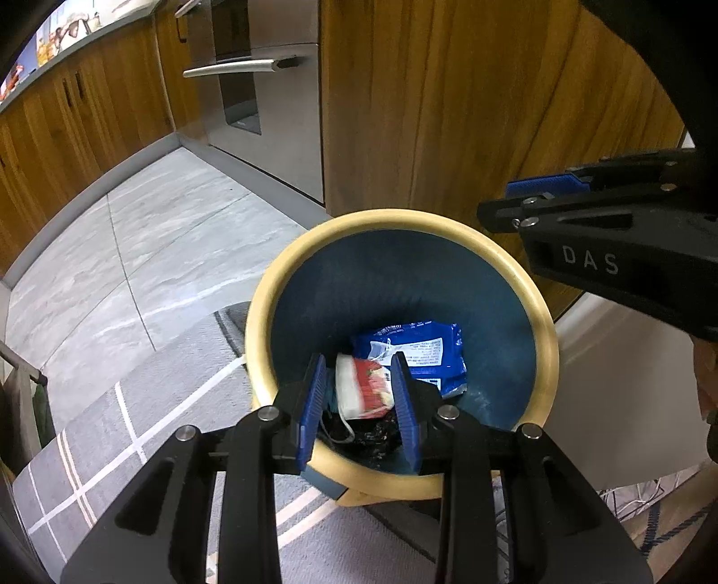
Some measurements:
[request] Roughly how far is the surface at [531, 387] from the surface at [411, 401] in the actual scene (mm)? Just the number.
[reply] 167
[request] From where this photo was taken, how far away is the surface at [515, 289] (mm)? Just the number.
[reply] 236
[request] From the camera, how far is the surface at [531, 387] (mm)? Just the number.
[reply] 185
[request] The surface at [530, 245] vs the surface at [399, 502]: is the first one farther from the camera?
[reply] no
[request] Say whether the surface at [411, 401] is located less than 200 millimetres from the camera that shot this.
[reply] yes
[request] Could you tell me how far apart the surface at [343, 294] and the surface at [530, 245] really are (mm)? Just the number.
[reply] 261
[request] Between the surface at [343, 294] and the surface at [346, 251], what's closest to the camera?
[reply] surface at [346, 251]
